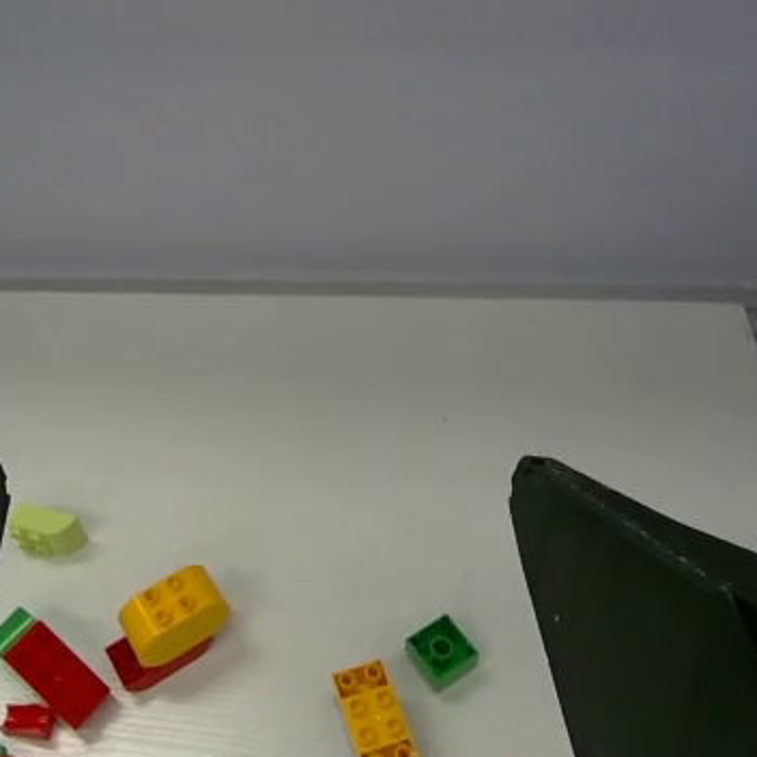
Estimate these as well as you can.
### How should I move, left or right, to get my gripper in line with the yellow rounded brick at (x=181, y=611)?
left

### Does the end effector need a leftward or rightward shift to align with the green brick at (x=439, y=650)?
right

### How far ahead of your fingertips is the yellow rounded brick at (x=181, y=611), counting only the way the gripper faces? No need to be exact.
13 centimeters

### From the tips of the fingers, how far forward along the approach axis is the green brick at (x=439, y=650)? No need to be exact.
12 centimeters

